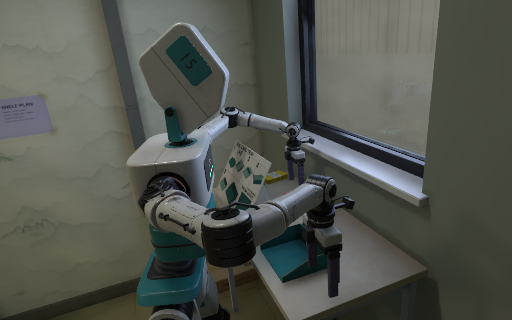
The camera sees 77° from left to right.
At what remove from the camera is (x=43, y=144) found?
183.1 cm

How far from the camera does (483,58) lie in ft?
2.54

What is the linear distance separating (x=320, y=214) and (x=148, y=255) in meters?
1.83

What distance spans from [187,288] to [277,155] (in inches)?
48.68

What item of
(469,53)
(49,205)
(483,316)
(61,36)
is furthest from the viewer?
(49,205)

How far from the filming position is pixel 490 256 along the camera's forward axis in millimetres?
859

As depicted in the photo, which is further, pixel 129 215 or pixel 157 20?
pixel 129 215

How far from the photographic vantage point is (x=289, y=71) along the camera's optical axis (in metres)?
1.76

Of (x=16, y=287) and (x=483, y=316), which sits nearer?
(x=483, y=316)

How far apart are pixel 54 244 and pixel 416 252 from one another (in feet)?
6.66

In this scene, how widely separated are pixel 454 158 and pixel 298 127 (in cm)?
65.7

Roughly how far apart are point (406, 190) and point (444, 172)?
0.481ft

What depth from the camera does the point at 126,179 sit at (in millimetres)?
2054

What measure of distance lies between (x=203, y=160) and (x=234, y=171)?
672 millimetres

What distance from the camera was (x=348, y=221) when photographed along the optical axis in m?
1.34

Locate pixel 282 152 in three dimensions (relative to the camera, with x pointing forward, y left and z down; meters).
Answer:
(2.029, -0.167, -0.047)

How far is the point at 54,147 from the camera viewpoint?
6.086ft

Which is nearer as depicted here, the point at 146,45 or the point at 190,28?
the point at 190,28

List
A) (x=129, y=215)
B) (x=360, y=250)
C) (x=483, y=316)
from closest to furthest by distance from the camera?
(x=483, y=316), (x=360, y=250), (x=129, y=215)

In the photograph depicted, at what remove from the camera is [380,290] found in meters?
0.98

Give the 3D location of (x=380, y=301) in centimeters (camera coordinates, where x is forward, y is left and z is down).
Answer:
(136.8, -52.8, 60.0)

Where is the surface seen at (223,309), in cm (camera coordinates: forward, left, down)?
(143.4, 14.5, 66.5)

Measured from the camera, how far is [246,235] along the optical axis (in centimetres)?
52.1
